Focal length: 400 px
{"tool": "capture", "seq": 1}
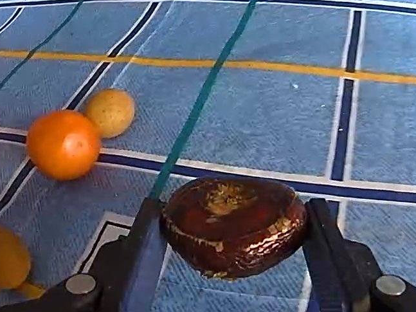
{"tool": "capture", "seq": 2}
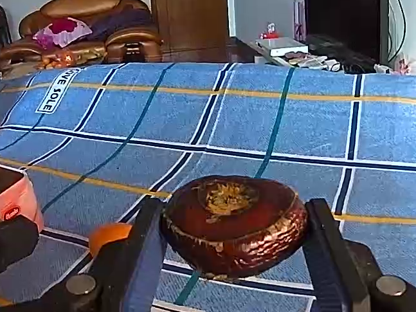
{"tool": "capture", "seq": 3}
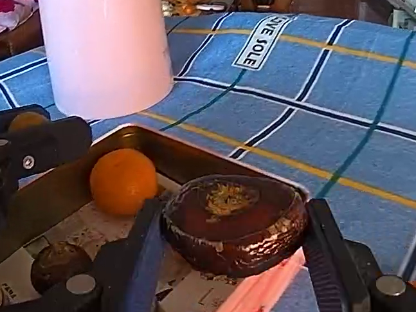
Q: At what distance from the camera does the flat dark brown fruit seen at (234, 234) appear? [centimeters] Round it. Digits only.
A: 10
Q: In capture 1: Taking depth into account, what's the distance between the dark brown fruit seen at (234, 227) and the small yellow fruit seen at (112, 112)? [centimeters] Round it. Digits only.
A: 11
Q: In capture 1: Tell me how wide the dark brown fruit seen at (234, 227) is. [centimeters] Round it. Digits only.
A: 4
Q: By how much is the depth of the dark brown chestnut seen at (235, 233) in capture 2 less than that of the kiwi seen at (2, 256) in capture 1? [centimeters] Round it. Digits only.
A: 3
